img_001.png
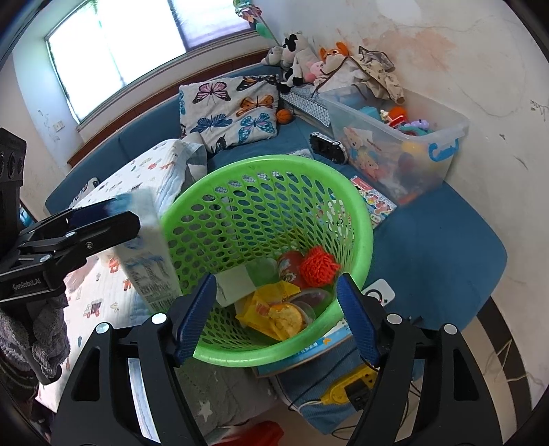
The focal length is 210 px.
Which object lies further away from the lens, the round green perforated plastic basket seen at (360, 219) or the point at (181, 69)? the point at (181, 69)
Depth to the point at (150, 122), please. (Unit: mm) 1053 mm
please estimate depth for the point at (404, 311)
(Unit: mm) 367 mm
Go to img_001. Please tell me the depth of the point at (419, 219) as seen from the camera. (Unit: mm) 496 mm
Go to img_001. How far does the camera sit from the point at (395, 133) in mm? 372 mm
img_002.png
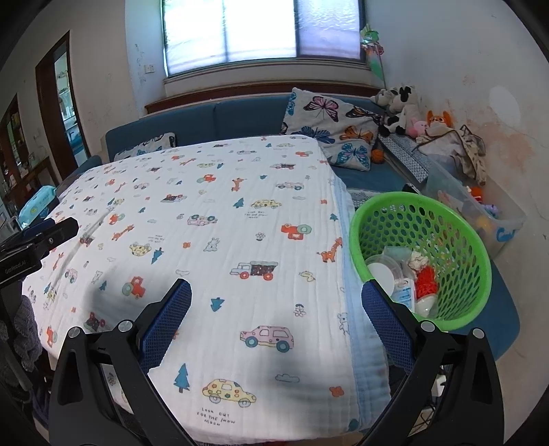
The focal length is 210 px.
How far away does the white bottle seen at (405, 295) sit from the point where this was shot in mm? 301 mm
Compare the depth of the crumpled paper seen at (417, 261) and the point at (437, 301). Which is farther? the crumpled paper seen at (417, 261)
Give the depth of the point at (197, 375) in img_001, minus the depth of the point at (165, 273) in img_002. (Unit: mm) -73 mm
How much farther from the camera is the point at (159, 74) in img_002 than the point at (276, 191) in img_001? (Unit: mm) 1155 mm
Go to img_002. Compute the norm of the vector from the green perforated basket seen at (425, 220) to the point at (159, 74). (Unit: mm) 2365 mm
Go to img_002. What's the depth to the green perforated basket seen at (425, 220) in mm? 351 mm
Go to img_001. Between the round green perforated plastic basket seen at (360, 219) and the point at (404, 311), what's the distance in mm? 325 mm
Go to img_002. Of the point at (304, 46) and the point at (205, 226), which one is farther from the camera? the point at (304, 46)
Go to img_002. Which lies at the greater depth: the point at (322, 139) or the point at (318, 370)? the point at (322, 139)
